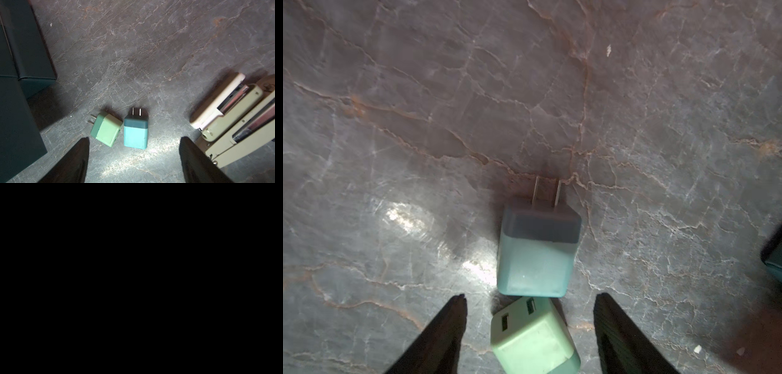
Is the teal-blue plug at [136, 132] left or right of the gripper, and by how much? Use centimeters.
right by 0.4

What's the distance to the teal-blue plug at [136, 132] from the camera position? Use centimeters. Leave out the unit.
20.4

